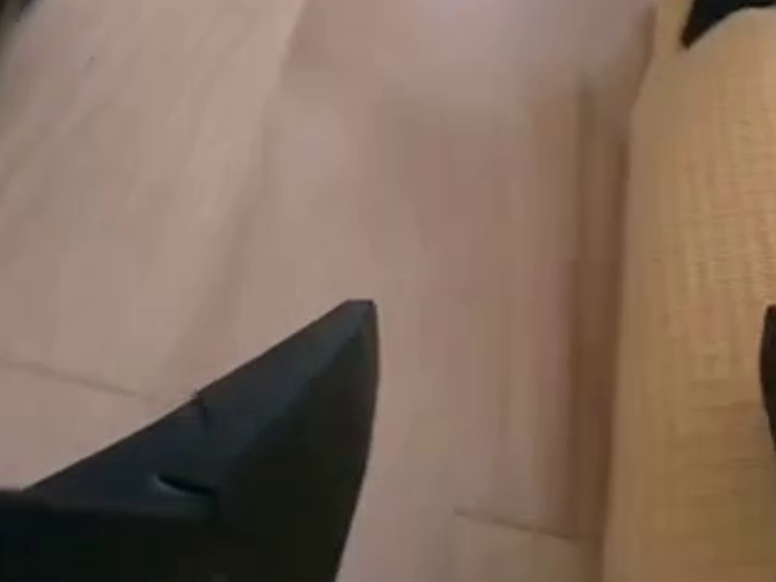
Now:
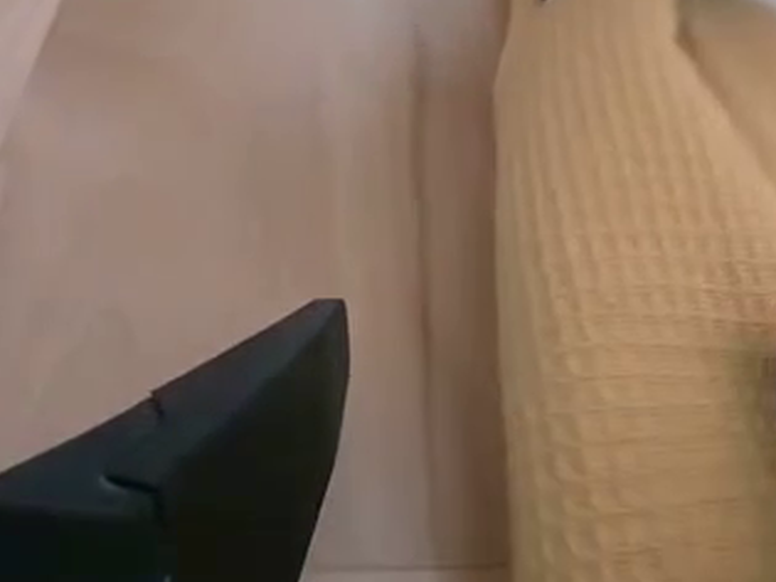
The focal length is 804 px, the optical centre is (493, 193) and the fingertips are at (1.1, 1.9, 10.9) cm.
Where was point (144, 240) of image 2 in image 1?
[374, 222]
